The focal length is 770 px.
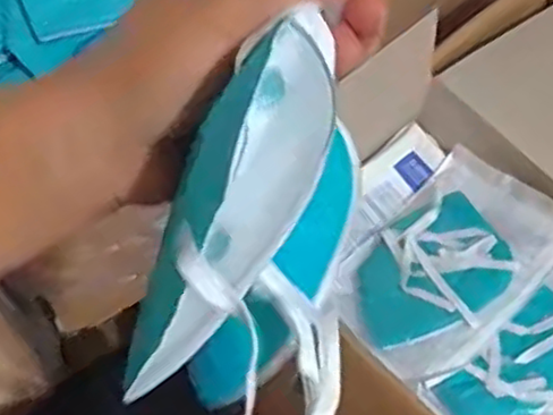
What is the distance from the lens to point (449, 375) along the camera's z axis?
1.683 ft

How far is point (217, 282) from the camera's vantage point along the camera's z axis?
0.20m

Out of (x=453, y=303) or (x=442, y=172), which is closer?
(x=453, y=303)

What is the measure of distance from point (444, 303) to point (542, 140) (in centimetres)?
18.6

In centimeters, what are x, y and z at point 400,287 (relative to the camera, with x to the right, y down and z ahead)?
(9.1, 5.9, 55.8)

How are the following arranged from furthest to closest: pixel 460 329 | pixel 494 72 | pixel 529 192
pixel 494 72, pixel 529 192, pixel 460 329

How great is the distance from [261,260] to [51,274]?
42.1 centimetres

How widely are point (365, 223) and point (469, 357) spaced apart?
145 millimetres

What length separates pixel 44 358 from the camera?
60.2 centimetres

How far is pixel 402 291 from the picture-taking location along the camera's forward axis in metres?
0.56

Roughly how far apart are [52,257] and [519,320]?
346 mm

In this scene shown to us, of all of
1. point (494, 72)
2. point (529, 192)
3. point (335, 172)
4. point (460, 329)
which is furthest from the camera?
point (494, 72)

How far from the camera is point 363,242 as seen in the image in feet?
1.99

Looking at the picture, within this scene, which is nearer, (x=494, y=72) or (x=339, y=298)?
(x=339, y=298)

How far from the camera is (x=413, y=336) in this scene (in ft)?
1.75

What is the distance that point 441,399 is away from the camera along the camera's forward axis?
505mm

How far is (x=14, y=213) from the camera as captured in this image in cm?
25.3

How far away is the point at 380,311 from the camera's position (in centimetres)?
55.1

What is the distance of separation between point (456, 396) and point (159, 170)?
329 mm

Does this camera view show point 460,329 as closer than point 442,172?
Yes

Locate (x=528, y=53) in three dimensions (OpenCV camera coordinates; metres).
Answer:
(0.218, -0.133, 0.656)

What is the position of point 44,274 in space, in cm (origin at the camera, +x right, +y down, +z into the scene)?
(-17.6, 5.1, 58.7)

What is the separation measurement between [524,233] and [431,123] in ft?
0.40
